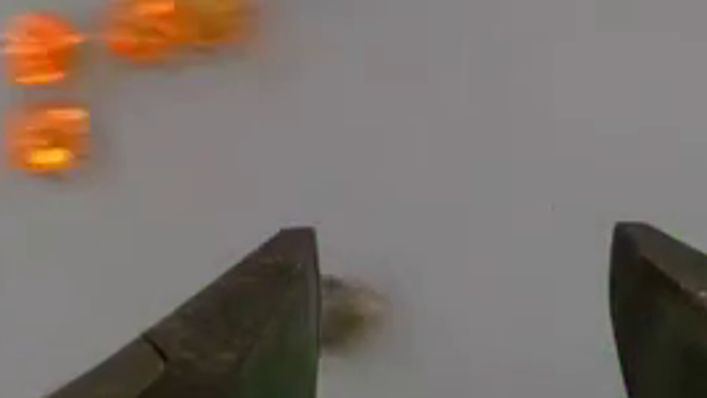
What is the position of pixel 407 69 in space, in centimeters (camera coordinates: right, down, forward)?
(1.7, -4.0, 26.1)

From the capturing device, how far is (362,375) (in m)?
0.241

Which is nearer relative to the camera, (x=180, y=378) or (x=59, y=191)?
(x=180, y=378)

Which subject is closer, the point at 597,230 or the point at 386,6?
the point at 597,230

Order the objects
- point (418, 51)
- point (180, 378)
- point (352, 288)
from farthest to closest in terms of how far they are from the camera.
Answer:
1. point (418, 51)
2. point (352, 288)
3. point (180, 378)

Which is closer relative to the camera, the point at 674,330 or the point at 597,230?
the point at 674,330

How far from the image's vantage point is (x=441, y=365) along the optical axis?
9.41 inches

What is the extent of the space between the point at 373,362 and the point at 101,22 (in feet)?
0.454

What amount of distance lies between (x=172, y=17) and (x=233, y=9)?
0.063ft

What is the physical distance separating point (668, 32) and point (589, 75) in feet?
0.091

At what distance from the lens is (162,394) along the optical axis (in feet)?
0.223

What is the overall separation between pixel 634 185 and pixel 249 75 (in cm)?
12.0

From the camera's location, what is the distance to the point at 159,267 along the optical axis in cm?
25.5

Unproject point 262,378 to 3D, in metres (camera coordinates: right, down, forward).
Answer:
(-0.008, 0.016, 0.079)

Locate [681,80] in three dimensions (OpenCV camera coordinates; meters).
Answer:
(0.097, -0.035, 0.250)

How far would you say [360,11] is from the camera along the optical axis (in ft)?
0.877

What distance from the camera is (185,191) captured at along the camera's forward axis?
0.260m

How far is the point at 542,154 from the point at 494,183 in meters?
0.016

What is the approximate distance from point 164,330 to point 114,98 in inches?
7.98

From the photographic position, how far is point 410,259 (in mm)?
247

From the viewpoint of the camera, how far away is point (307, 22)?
26.9 cm

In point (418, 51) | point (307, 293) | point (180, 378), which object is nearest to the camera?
point (180, 378)

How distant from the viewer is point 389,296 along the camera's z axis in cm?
24.4
